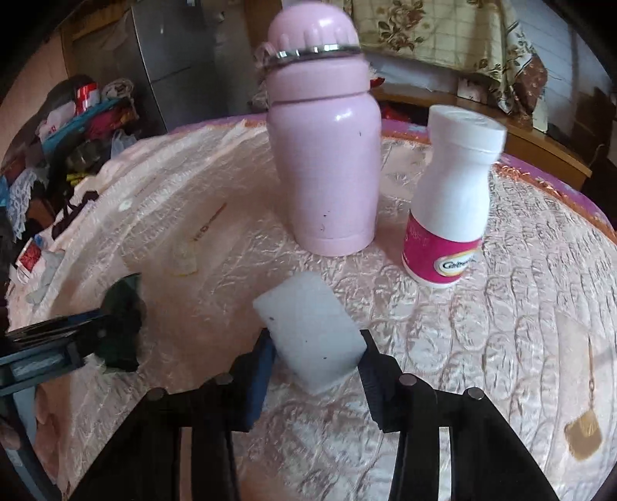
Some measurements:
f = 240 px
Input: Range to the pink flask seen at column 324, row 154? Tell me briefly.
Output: 11.1 centimeters or so.
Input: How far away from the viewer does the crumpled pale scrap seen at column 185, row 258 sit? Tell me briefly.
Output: 19.7 centimeters from the camera.
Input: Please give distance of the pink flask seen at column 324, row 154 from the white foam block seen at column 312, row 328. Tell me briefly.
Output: roughly 8.6 centimeters
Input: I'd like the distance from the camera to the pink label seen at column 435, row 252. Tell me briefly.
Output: Estimated at 12.1 centimeters.
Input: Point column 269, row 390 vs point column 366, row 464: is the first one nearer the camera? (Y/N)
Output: N
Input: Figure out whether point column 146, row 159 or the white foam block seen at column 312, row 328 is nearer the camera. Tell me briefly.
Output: the white foam block seen at column 312, row 328
